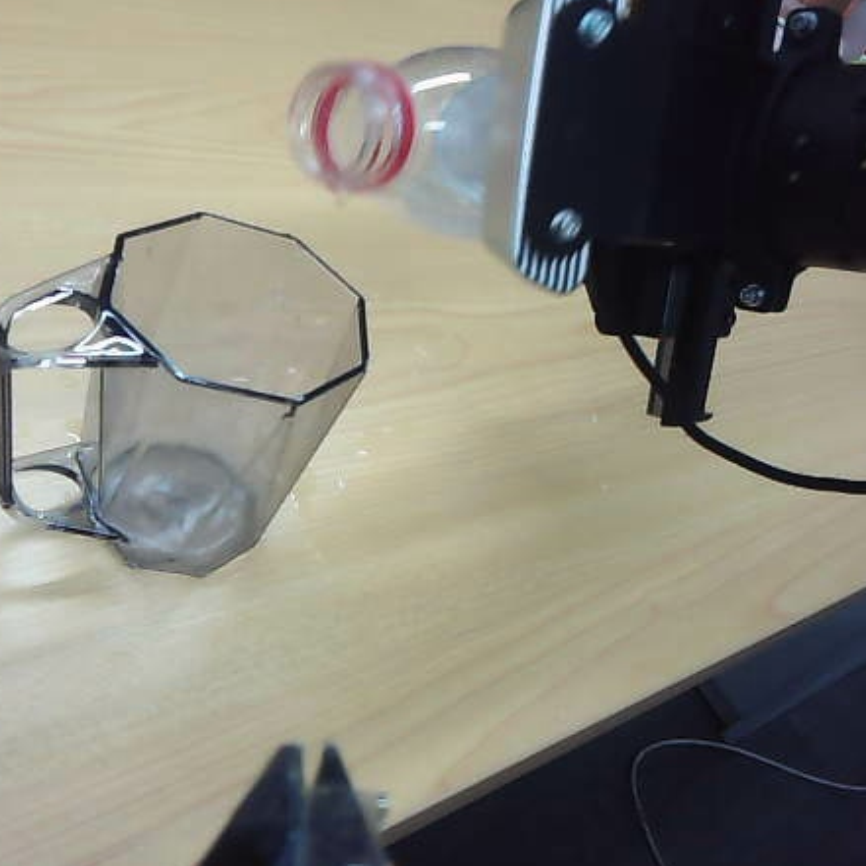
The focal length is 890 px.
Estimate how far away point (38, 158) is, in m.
0.453
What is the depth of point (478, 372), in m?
0.470
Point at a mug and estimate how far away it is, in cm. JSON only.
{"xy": [224, 352], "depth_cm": 31.5}
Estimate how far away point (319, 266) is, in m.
0.299
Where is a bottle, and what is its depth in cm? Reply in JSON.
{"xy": [399, 132], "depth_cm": 25.3}
